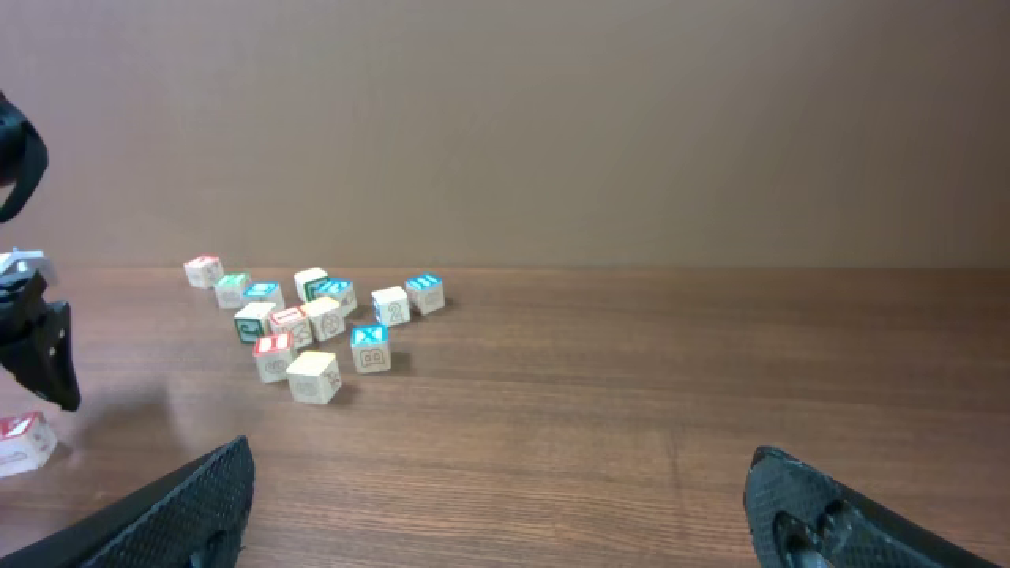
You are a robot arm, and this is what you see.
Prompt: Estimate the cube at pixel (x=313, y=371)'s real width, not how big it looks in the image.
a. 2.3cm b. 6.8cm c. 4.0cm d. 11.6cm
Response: c

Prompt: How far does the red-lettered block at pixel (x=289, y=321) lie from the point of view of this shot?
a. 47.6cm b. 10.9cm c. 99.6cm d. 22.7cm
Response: a

